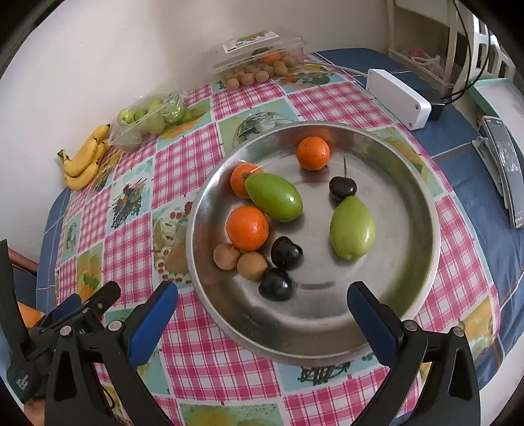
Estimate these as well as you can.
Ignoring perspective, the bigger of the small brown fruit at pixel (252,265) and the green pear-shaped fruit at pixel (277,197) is the green pear-shaped fruit.
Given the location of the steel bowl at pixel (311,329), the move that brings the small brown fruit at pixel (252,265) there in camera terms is 0.051 metres right, 0.053 metres down and 0.020 metres back.
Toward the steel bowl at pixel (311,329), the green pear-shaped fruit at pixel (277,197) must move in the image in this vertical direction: down.
